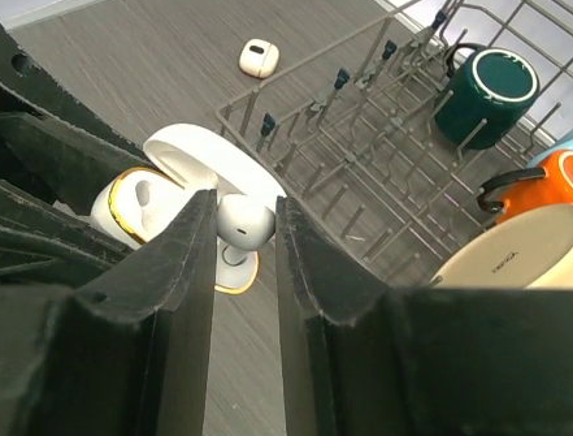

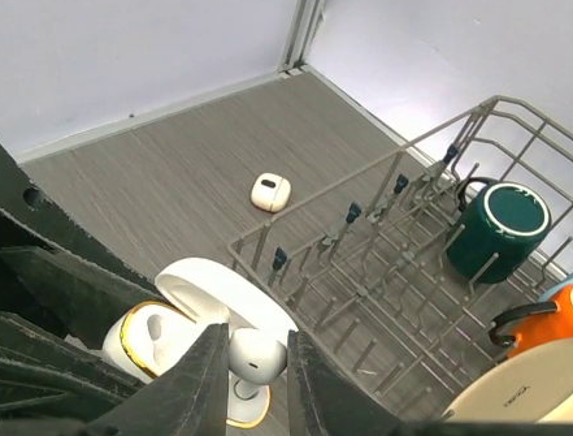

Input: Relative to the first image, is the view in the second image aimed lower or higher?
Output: higher
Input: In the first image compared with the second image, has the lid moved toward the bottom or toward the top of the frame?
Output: toward the top
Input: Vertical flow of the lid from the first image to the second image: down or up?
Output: down
